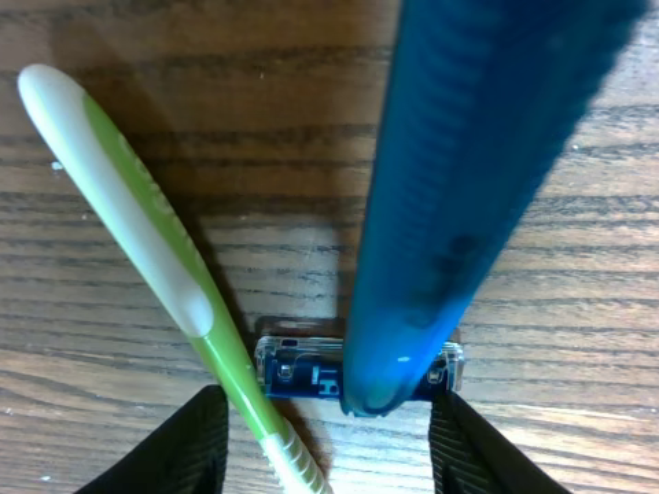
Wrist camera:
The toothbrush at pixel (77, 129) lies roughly 7.0 cm from the fingertips.
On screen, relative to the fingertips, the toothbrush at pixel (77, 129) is higher.
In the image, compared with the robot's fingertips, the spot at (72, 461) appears lower.
